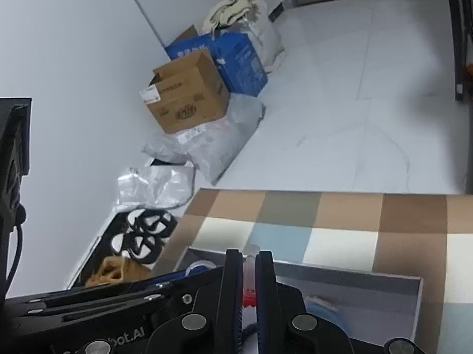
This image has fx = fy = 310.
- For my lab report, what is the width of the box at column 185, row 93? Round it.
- Roughly 29 centimeters.
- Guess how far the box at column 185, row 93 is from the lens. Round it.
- I'd estimate 106 centimeters.
